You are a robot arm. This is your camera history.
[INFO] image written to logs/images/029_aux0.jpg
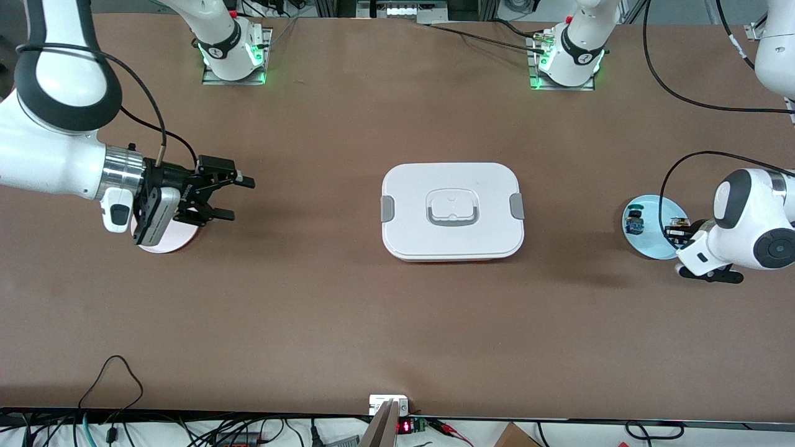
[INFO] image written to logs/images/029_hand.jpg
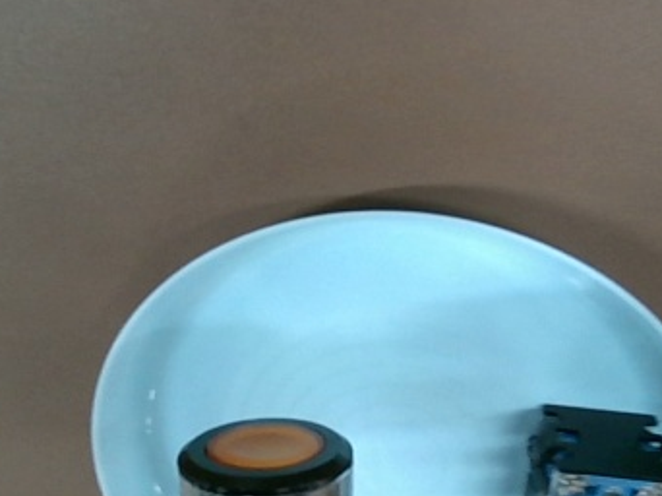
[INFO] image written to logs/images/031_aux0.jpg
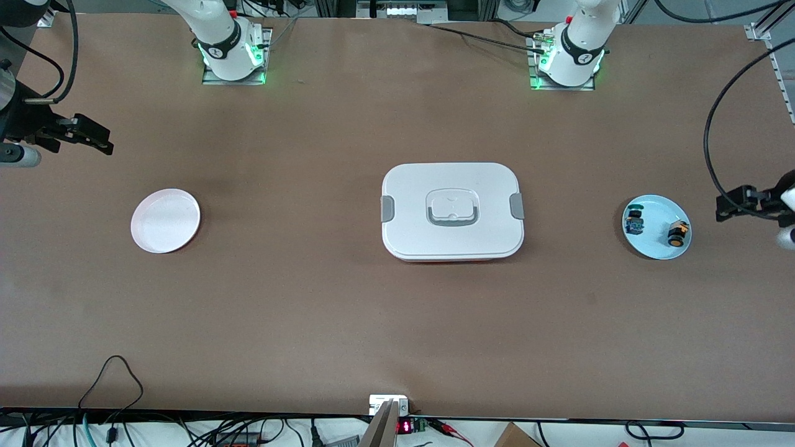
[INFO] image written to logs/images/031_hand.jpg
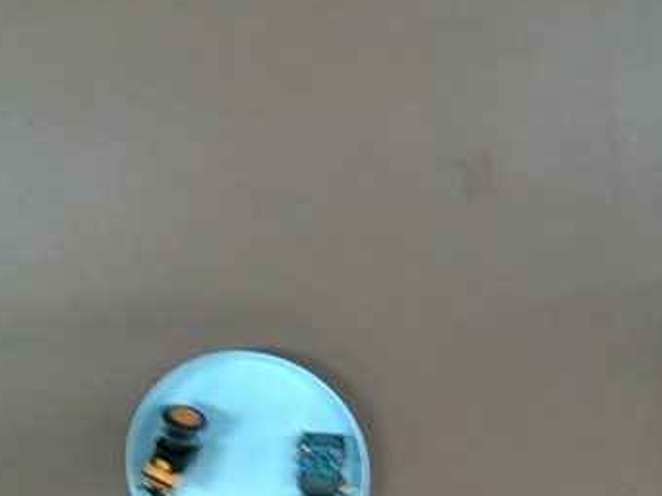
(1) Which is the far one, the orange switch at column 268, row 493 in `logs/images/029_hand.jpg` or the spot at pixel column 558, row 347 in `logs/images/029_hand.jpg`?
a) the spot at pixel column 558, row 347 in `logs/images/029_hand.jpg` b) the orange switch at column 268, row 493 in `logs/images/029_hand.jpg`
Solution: a)
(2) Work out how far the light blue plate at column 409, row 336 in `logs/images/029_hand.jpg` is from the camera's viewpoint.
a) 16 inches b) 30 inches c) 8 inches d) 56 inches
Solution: c)
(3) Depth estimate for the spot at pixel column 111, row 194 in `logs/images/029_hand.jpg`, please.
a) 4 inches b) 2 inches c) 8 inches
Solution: c)
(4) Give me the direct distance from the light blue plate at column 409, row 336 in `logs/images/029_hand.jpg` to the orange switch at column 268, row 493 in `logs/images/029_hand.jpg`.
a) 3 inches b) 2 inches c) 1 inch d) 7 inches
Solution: a)
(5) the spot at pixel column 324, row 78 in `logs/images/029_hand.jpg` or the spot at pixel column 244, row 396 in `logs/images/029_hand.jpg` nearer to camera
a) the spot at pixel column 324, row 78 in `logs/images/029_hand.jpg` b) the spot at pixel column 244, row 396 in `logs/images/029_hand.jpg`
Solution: a)
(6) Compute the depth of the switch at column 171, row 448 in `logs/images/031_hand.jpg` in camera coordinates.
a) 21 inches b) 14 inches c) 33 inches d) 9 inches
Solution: a)
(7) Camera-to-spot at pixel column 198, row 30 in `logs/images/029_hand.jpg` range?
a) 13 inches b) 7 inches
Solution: b)
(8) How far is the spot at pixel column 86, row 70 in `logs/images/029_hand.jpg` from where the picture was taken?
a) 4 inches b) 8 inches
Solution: b)
